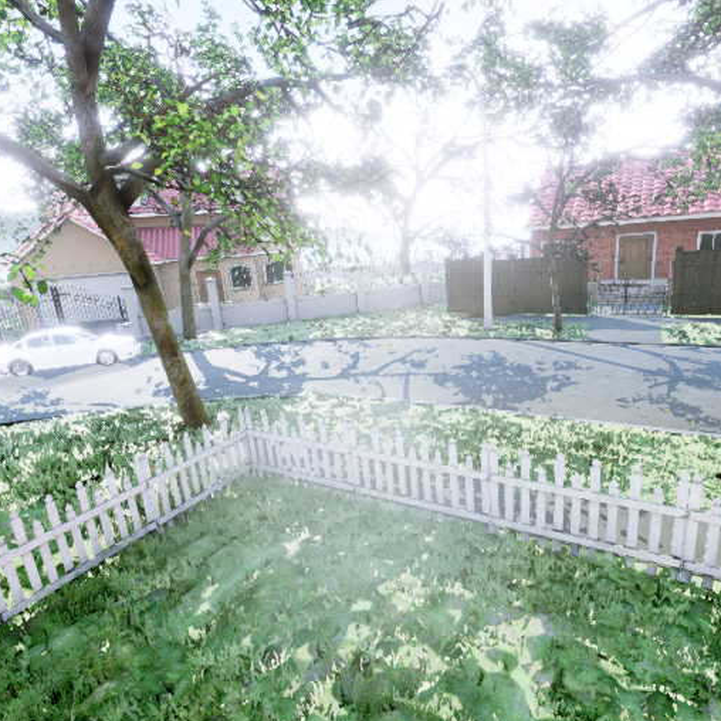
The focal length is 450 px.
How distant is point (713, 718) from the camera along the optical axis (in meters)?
3.11

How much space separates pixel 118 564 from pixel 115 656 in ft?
4.55

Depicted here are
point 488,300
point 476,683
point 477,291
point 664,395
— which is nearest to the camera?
point 476,683

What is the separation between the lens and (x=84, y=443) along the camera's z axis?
9683mm

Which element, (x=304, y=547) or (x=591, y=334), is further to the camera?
(x=591, y=334)

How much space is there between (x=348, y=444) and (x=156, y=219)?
2971cm

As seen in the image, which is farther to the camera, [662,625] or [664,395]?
[664,395]

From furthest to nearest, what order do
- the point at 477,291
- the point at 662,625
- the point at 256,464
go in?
1. the point at 477,291
2. the point at 256,464
3. the point at 662,625

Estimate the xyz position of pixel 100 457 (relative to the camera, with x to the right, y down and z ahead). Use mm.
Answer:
(-5079, 1915, 9323)

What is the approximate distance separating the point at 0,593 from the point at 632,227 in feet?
82.3

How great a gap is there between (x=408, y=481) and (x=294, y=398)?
18.1 feet

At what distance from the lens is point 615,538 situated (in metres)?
4.70

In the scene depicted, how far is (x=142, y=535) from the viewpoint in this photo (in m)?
6.08

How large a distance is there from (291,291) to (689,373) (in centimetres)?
1782

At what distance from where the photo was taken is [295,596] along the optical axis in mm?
4785

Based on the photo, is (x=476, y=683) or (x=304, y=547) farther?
(x=304, y=547)

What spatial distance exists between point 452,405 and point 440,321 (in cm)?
1066

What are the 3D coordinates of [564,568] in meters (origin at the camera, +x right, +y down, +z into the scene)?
(2.22, 2.26, 4.76)

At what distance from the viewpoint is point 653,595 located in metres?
4.31

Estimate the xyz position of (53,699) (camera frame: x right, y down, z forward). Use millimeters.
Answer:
(-2521, 2798, 3933)

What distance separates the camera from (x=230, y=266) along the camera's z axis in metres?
30.6

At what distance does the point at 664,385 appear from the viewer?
33.3ft

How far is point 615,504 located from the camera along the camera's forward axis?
4.60m
